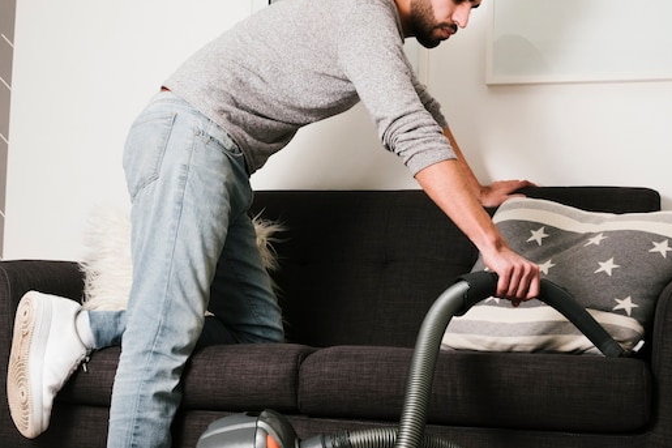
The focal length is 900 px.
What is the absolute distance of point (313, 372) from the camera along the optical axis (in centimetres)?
175

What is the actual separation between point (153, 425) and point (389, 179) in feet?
3.94

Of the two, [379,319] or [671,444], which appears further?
[379,319]

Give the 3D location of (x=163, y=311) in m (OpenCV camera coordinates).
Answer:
(-0.33, 0.17, 1.74)

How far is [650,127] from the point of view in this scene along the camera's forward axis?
8.04 ft

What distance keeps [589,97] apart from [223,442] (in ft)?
5.58

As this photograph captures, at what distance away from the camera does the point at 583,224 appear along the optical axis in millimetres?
2042

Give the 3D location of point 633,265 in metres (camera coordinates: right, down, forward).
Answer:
(0.62, 0.09, 1.85)

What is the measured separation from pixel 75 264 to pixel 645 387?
148cm

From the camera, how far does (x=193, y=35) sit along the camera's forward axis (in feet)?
9.53

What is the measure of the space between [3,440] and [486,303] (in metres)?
1.11

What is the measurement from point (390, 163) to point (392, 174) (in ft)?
0.10

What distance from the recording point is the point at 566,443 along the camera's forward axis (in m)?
1.61

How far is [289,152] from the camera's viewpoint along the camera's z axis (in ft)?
9.18

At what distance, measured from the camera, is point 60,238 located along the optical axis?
9.79 feet

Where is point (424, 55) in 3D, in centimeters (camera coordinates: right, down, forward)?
(26, -50, 265)

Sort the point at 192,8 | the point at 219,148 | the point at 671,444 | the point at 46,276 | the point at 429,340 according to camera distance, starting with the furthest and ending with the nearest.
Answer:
the point at 192,8
the point at 46,276
the point at 219,148
the point at 671,444
the point at 429,340

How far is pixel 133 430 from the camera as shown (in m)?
1.70

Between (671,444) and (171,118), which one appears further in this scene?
(171,118)

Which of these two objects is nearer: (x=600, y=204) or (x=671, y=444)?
(x=671, y=444)

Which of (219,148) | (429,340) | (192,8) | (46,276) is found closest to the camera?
(429,340)

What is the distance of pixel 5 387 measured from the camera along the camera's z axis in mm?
2008

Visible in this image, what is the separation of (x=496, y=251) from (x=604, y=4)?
133 cm
